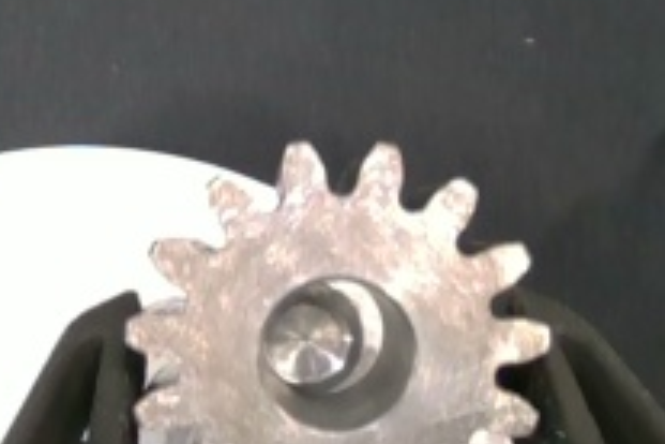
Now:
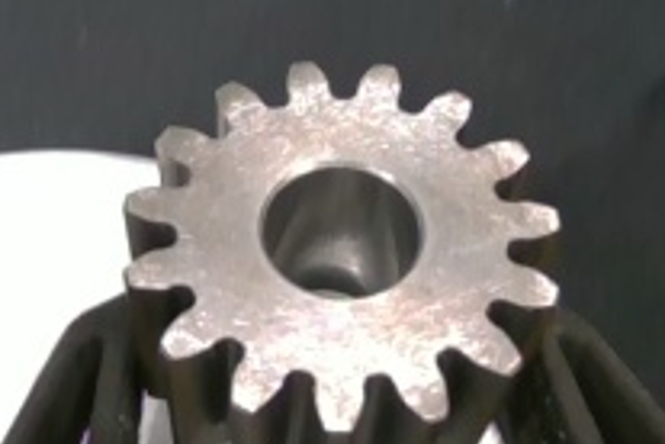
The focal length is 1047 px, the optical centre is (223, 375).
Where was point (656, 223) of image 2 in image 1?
[663, 263]
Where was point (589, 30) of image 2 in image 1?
[604, 75]
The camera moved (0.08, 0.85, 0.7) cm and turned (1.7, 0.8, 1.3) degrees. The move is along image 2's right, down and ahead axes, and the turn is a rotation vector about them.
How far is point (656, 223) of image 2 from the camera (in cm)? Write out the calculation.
Same point in image 1: (663, 263)
Lens distortion: small
With the camera's turn undone = (663, 263) rotated by (-1.7, -0.8, -1.3) degrees = (642, 285)
Shift in y = 285 − 223 = 62 px
Pixels from centre = 285 − 375 = -90 px
Depth = (focal length × move down − pixels from centre × move ahead) ÷ shift = (1047 × 0.85 − (-90) × 0.7) ÷ 62 = (889.95 − (-63)) ÷ 62 = 952.95 ÷ 62 = 15.4 cm
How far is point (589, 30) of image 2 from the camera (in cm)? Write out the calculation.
Same point in image 1: (604, 75)
Lens distortion: small
With the camera's turn undone = (604, 75) rotated by (-1.7, -0.8, -1.3) degrees = (578, 101)
Shift in y = 101 − 30 = 71 px
Pixels from centre = 101 − 375 = -274 px
Depth = (focal length × move down − pixels from centre × move ahead) ÷ shift = (1047 × 0.85 − (-274) × 0.7) ÷ 71 = (889.95 − (-191.8)) ÷ 71 = 1081.75 ÷ 71 = 15.2 cm
